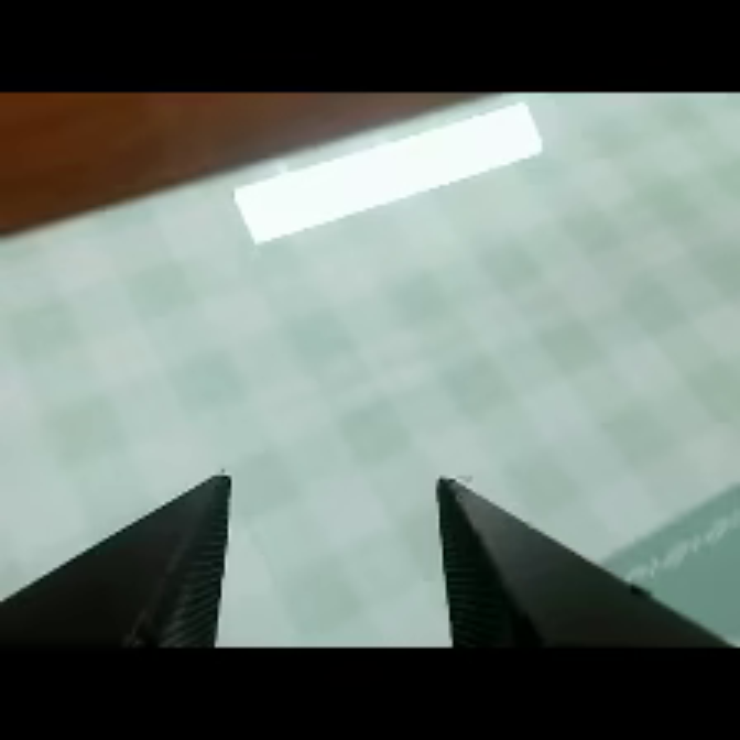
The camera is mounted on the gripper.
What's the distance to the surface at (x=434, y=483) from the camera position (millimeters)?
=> Approximately 487 mm.
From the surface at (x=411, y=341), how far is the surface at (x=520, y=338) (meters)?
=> Roughly 0.078 m.
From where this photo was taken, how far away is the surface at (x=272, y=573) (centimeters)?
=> It's about 44.7 cm away.
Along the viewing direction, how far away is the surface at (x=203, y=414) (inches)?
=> The camera is 19.1 in from the surface at (x=203, y=414).
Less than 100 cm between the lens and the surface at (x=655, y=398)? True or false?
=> true
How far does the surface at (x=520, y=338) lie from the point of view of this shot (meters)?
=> Roughly 0.550 m from the viewpoint.
